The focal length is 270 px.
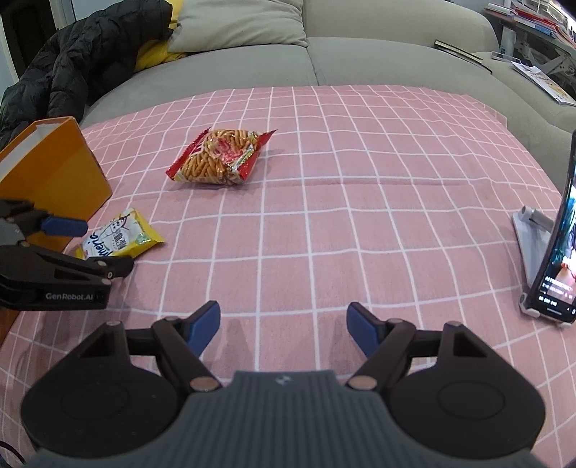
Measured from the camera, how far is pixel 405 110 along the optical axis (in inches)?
14.31

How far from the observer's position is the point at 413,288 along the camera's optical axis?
0.183 meters

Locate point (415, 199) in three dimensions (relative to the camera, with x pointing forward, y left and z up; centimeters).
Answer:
(23.9, -12.8, 4.2)

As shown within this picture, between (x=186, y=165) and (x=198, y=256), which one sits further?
(x=186, y=165)

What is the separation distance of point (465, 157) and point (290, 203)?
0.244 meters

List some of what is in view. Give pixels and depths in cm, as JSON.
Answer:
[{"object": "pink cloth", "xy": [360, 216], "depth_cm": 23.0}, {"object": "red snack bag", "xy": [220, 158], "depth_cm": 24.6}]

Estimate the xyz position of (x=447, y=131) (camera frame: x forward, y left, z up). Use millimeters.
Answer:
(322, -241, 165)

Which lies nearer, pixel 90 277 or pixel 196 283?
pixel 90 277

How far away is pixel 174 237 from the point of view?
9.06 inches

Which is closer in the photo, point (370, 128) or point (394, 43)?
point (370, 128)

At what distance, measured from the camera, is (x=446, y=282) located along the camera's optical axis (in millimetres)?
183

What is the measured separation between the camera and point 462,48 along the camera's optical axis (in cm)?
77.5

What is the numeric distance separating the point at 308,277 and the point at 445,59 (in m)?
0.926

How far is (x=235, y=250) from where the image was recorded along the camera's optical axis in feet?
0.709

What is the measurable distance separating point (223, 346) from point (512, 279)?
0.248 meters

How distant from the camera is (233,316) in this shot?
181 mm

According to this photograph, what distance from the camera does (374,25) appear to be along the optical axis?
0.781 meters

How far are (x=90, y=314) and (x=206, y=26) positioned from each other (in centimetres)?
87.1
